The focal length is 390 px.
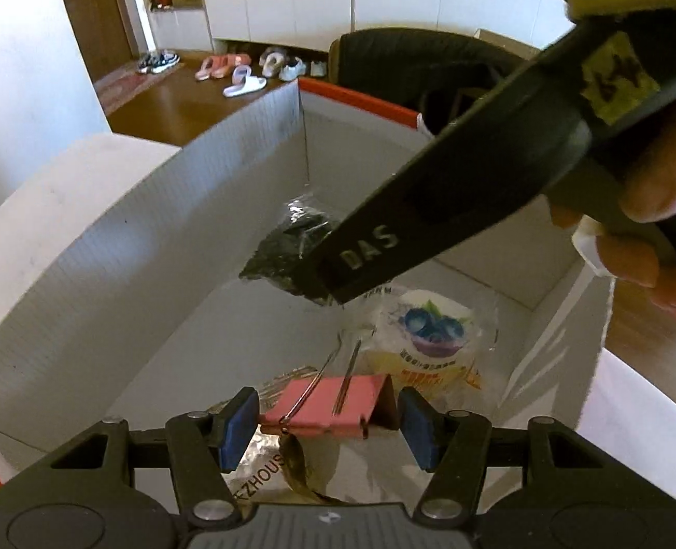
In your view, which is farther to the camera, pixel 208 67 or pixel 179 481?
pixel 208 67

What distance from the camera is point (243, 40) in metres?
1.952

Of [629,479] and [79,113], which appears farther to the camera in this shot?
[79,113]

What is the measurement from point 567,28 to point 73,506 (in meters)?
1.732

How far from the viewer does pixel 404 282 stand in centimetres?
26.7

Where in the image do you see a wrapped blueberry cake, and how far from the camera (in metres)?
(430, 335), 0.191 metres

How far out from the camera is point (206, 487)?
0.063 meters

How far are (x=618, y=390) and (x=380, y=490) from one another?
185 millimetres

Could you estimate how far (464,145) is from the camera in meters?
0.065

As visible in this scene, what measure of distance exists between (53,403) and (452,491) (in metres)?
0.207

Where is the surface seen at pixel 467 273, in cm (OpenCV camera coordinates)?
(9.2, -0.2, 26.5)

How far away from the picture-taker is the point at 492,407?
20.7 centimetres

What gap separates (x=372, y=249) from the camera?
0.289 feet

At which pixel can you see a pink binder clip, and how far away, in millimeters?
(332, 398), 145 millimeters

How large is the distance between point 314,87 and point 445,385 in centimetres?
19.3

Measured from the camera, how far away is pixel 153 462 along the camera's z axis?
0.085 metres

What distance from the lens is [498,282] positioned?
0.254 meters

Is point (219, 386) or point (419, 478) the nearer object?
point (419, 478)

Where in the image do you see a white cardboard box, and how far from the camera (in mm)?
(72, 289), 158 mm

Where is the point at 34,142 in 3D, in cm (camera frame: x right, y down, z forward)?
(-84.7, -39.6, 80.4)

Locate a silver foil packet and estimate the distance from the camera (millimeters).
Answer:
(259, 470), 156 millimeters
